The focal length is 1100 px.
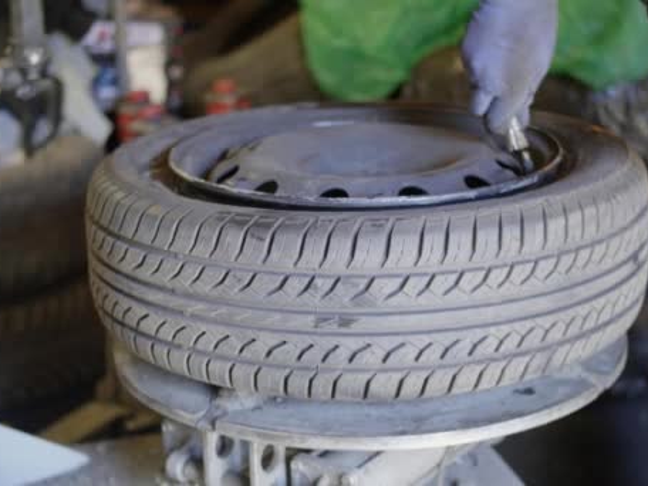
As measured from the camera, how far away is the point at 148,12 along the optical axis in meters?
4.18

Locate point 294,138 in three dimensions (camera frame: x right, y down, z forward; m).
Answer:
(-0.04, -0.14, 1.51)

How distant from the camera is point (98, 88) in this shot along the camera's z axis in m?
3.32

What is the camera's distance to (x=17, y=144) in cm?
239

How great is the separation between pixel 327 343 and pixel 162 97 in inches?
97.5

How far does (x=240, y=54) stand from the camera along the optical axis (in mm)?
3325

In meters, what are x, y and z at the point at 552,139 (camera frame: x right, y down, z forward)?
(0.31, -0.14, 1.50)

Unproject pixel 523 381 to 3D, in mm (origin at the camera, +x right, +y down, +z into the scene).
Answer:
(225, 156, 1232)

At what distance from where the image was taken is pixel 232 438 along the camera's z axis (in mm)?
1332

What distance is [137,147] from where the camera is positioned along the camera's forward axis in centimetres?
150

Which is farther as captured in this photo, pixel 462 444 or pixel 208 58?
pixel 208 58

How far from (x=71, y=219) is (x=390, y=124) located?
0.98m

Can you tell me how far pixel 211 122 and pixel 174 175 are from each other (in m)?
0.26

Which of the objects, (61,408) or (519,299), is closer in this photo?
(519,299)

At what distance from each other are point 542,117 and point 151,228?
68cm

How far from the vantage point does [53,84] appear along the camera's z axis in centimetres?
241

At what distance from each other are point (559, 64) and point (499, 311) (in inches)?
55.6

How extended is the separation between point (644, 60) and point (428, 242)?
1455 mm

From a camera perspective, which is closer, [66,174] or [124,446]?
[124,446]

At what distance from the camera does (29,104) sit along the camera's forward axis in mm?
2384

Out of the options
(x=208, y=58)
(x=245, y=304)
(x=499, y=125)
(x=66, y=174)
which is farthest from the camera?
(x=208, y=58)

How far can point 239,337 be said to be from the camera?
3.79ft

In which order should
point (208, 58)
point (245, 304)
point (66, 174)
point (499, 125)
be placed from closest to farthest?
point (245, 304) → point (499, 125) → point (66, 174) → point (208, 58)
